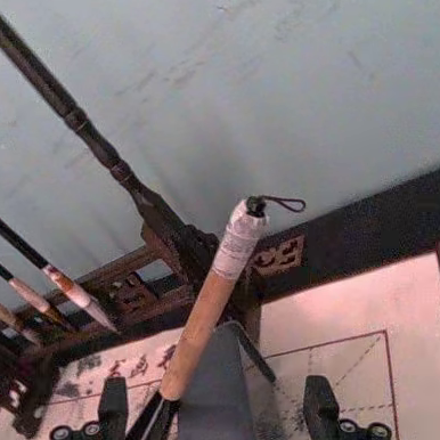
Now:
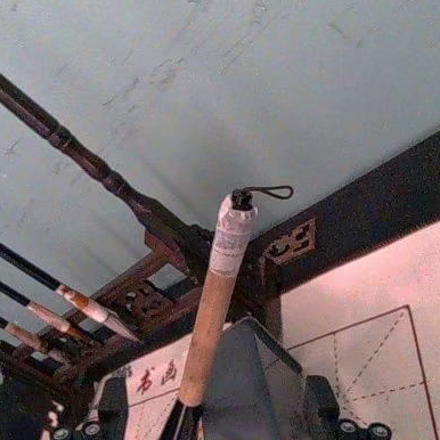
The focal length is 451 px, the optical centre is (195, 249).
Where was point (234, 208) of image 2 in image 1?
[248, 213]
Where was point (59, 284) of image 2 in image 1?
[47, 263]
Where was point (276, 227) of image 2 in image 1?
[263, 239]
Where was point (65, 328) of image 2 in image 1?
[44, 309]
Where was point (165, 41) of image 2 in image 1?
[188, 42]
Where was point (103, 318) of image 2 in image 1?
[85, 304]
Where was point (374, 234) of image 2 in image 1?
[360, 259]
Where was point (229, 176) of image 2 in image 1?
[226, 182]
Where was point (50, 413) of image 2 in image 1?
[12, 392]
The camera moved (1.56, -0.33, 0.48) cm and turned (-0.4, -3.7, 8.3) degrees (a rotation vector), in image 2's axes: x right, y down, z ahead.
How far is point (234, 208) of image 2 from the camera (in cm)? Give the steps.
In image 1: (248, 213)
Lens distortion: small
Without the rotation = (248, 213) rotated by (0.4, 3.7, -8.3) degrees = (272, 200)
Parallax in x = 272 - 234 = 38 px
Pixels from centre = 272 - 195 = 77 px
Depth = (focal length * move right - pixels from centre * move ahead) / parallax = (451 * 1.56 - 77 * 0.48) / 38 = (703.56 - 36.96) / 38 = 666.6 / 38 = 17.5 cm
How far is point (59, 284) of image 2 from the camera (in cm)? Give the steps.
In image 1: (47, 263)
Lens distortion: small
Without the rotation = (47, 263) rotated by (0.4, 3.7, -8.3) degrees = (82, 278)
Parallax in x = 82 - 59 = 23 px
Pixels from centre = 82 - 195 = -113 px
Depth = (focal length * move right - pixels from centre * move ahead) / parallax = (451 * 1.56 - (-113) * 0.48) / 23 = (703.56 - (-54.24)) / 23 = 757.8 / 23 = 32.9 cm
